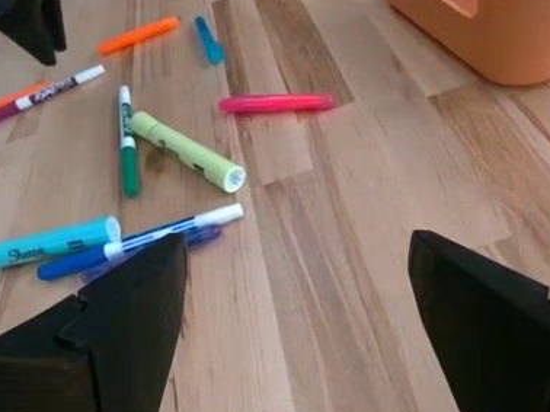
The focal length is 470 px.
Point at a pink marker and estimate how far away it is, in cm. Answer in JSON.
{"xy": [258, 104], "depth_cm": 35.4}
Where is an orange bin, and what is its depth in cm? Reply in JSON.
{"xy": [527, 28], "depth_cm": 25.8}
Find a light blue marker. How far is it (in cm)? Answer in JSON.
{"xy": [73, 239], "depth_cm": 30.5}
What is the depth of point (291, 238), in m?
0.28
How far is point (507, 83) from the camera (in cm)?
30.0
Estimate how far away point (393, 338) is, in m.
0.22
